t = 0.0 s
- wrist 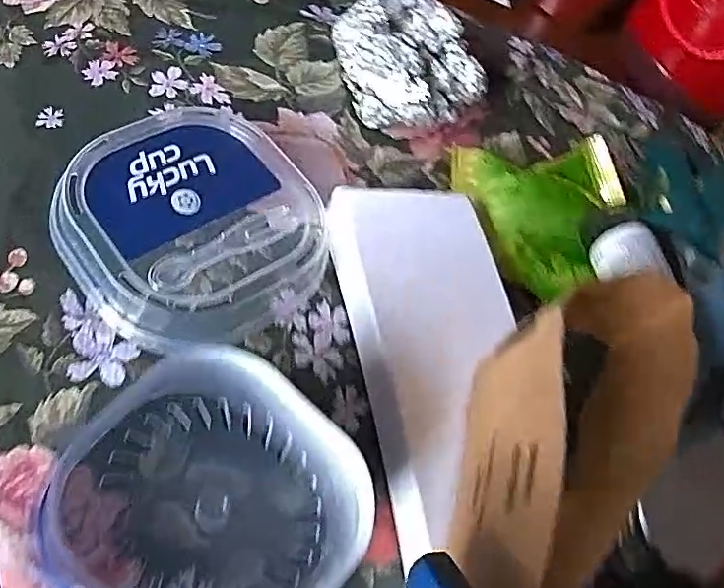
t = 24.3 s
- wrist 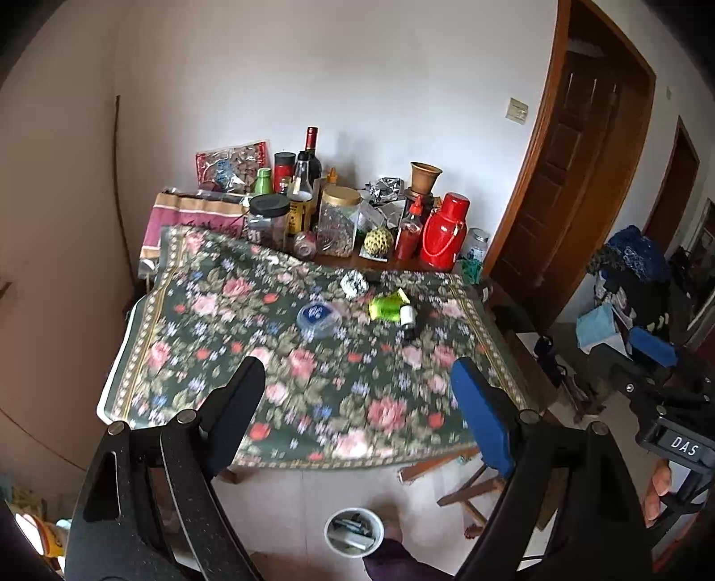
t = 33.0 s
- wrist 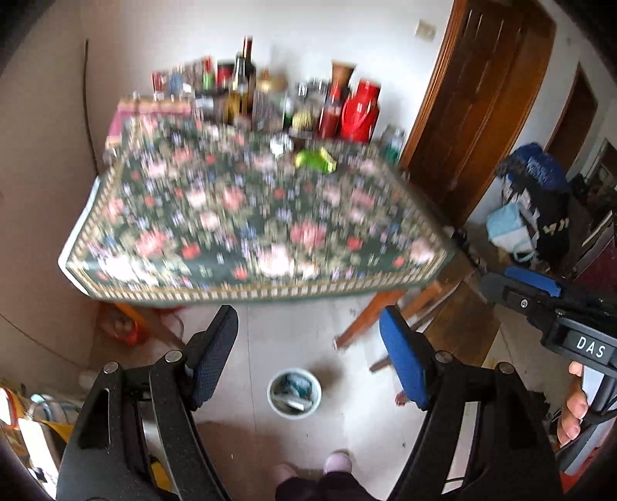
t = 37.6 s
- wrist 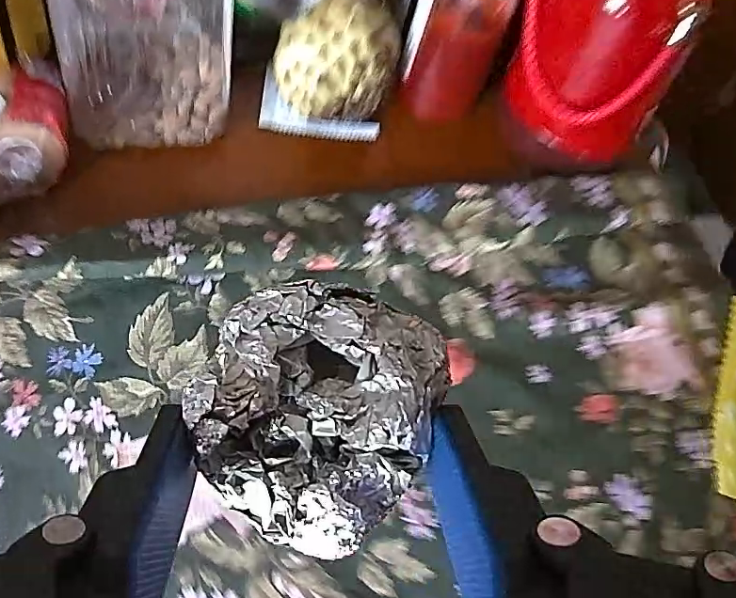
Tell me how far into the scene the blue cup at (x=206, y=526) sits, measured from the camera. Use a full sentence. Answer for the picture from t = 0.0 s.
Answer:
The camera sees the blue cup at (x=206, y=526) at a depth of 5.3 in.
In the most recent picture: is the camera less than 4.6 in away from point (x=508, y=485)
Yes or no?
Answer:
Yes
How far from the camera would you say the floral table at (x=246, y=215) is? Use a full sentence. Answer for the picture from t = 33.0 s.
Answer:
The camera sees the floral table at (x=246, y=215) at a depth of 15.5 in.
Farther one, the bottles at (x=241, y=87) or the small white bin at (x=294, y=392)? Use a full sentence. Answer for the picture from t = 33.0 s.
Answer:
Ranking the bottles at (x=241, y=87) and the small white bin at (x=294, y=392) by depth, the farther comes out as the small white bin.
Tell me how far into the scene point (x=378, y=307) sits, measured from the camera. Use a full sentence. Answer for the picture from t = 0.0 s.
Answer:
Point (x=378, y=307) sits 6.5 in from the camera.
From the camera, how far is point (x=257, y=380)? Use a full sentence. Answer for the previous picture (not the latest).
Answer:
Seen from the camera, point (x=257, y=380) lies at a depth of 33.3 in.
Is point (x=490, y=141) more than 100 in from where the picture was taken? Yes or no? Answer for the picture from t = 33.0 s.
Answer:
No
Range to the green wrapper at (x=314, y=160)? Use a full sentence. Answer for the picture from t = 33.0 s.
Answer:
The z-distance from the camera to the green wrapper at (x=314, y=160) is 20.3 in.
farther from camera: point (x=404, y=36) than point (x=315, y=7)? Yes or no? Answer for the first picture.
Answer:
No
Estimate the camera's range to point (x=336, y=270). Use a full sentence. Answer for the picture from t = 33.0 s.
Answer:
The z-distance from the camera to point (x=336, y=270) is 14.6 in.
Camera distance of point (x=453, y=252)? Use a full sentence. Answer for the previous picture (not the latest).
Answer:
Relative to the camera, point (x=453, y=252) sits at a depth of 16.2 in.
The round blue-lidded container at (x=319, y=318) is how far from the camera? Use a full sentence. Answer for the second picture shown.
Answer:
The round blue-lidded container at (x=319, y=318) appears at a camera distance of 19.5 in.
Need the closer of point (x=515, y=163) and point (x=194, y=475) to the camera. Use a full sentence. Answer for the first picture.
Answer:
Between point (x=515, y=163) and point (x=194, y=475), the one closer to the camera is point (x=194, y=475).
